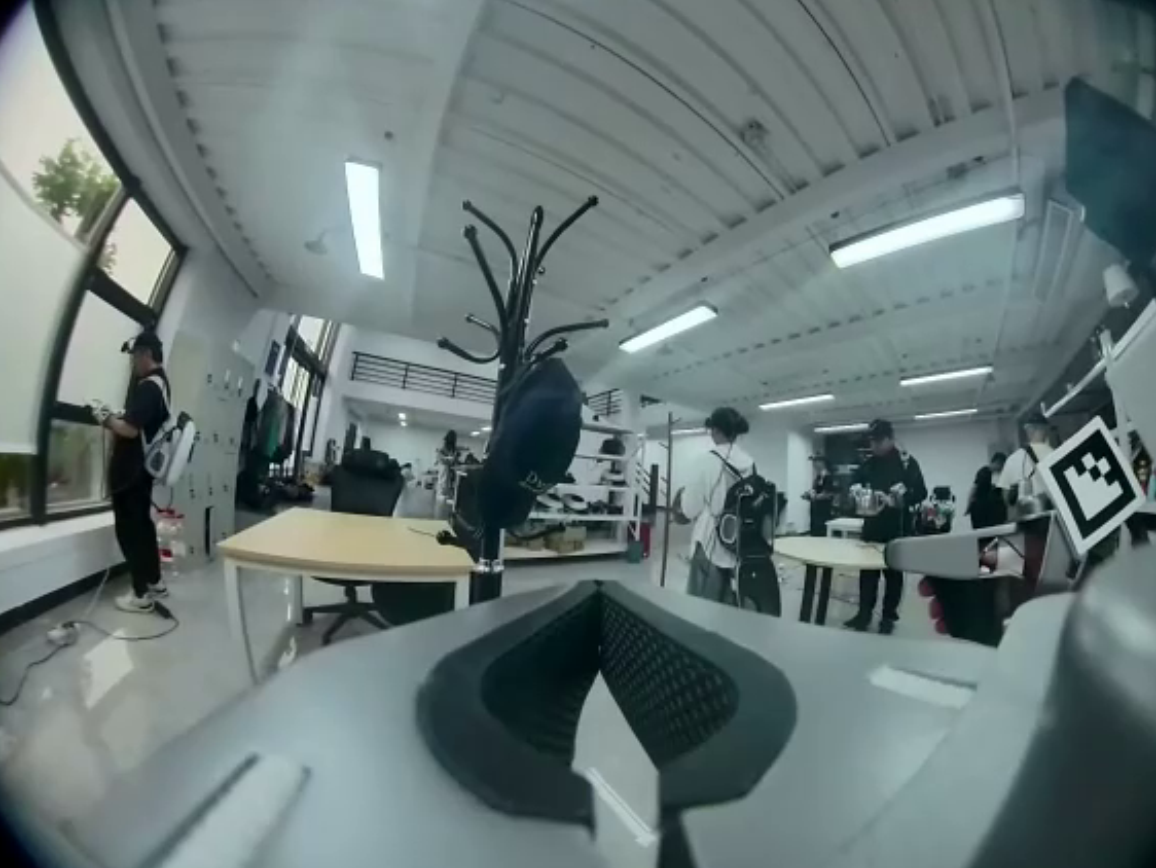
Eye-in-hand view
Longest visible extent of the navy cap near (537,432)? 28.6 centimetres
In the real world, how wide is the navy cap near (537,432)? 11.9 centimetres
which of the navy cap near (537,432) and the stand near (513,356) does the camera see from farther away the stand
Using depth, how far is the stand near (513,356) from the navy cap near (537,432)? 20.5 centimetres
